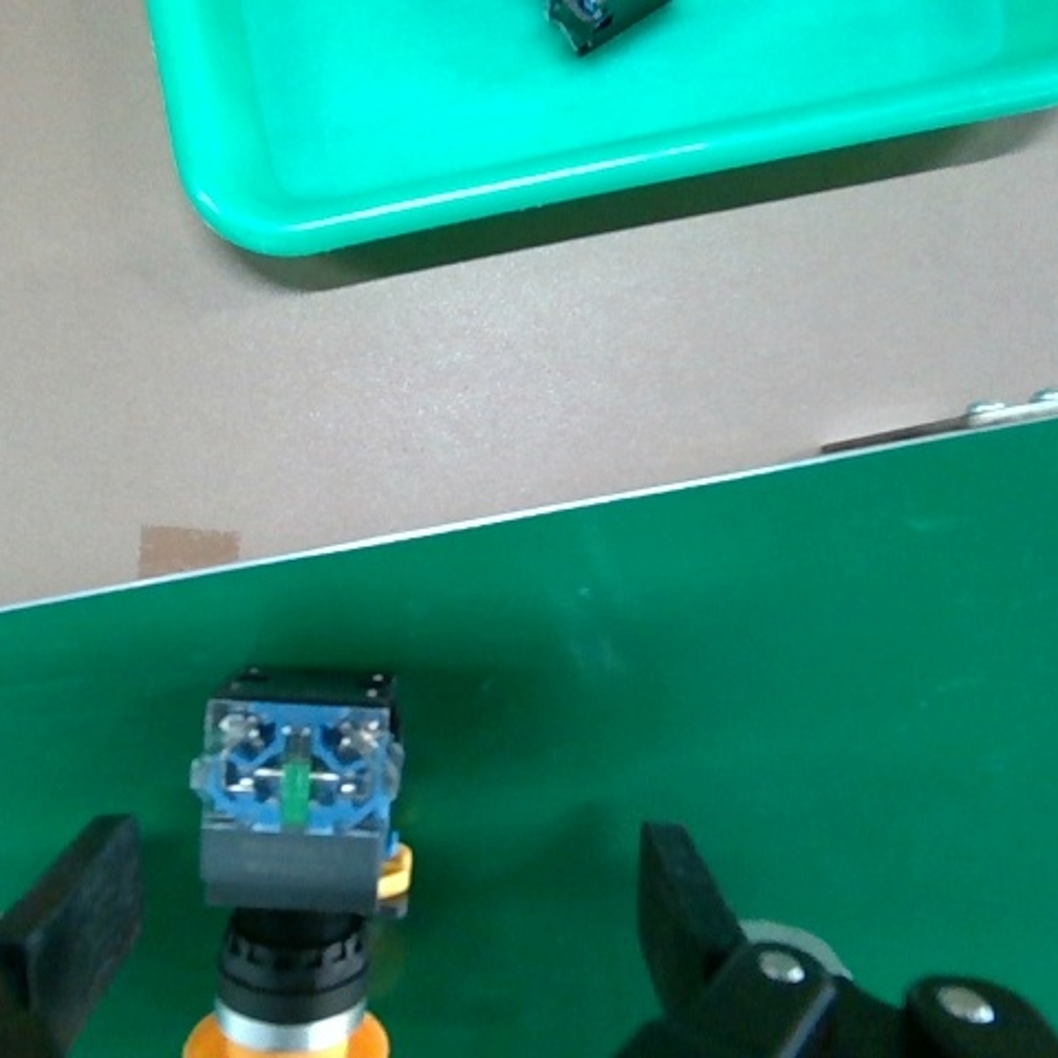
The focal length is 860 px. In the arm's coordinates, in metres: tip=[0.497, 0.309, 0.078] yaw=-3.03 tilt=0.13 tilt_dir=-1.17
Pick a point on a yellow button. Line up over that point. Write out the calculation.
Yellow button: at (298, 827)
Going straight down, the gripper lands at: (396, 843)
Error right in the picture ≈ -0.015 m
Error up in the picture ≈ 0.008 m
Picture right, in the arm's axes = (cos(yaw), sin(yaw)) = (cos(-3.03), sin(-3.03)) = (-0.994, -0.111)
Picture up, in the arm's axes = (-sin(yaw), cos(yaw)) = (0.111, -0.994)
Move = error right × picture right + error up × picture up = -0.015 × (-0.994, -0.111) + 0.008 × (0.111, -0.994) = (0.016, -0.006) m
New position = tip + move = (0.497, 0.309) + (0.016, -0.006) = (0.513, 0.303) m
Distance to move = √(0.016² + (-0.006)²) = 0.017 m
Lined up to begin with (within 0.02 m)? 0.017 < 0.02, so yes
